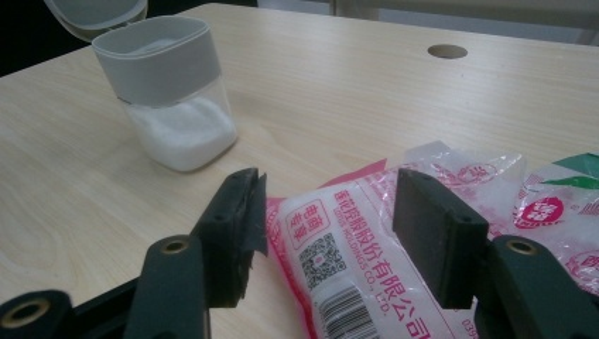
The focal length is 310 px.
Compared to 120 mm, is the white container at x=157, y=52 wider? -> no
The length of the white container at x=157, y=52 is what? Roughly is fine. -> 125 mm
